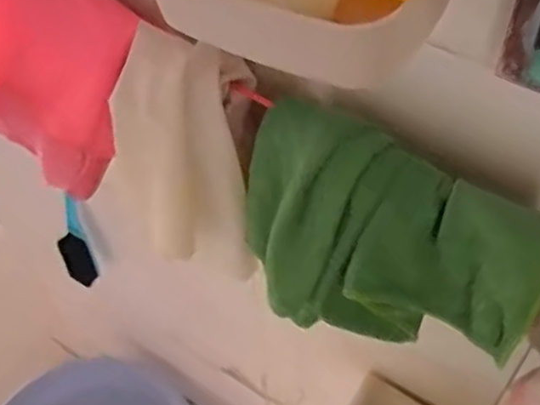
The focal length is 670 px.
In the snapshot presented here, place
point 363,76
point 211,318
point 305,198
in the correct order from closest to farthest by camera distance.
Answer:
point 363,76 → point 305,198 → point 211,318

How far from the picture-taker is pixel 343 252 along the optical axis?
0.374m

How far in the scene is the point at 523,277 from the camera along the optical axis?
1.040 ft

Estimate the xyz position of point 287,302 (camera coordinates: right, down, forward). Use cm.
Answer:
(1.1, 6.0, 40.2)

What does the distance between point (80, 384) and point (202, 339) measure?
0.222 metres

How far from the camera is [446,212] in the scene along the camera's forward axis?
338 mm

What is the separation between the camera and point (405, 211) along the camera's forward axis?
13.60 inches

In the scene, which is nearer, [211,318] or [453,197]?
[453,197]

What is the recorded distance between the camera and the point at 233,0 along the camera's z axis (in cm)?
26.3

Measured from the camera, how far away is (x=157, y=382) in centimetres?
105.1

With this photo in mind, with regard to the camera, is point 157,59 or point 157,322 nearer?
point 157,59

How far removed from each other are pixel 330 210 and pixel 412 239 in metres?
0.047

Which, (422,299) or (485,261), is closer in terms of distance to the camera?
(485,261)

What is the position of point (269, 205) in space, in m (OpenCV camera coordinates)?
(0.000, 0.002, 0.391)

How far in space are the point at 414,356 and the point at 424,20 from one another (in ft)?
2.062

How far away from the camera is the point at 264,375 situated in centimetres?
83.8

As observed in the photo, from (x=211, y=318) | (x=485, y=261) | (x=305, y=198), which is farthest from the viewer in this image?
(x=211, y=318)

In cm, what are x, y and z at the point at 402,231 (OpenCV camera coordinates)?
(7.0, 1.6, 35.1)

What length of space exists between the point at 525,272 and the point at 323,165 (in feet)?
0.377

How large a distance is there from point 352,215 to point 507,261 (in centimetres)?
8.3

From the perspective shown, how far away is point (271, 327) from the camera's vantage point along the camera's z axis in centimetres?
84.8

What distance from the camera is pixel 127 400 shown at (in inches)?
41.84

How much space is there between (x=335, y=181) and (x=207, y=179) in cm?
9.1
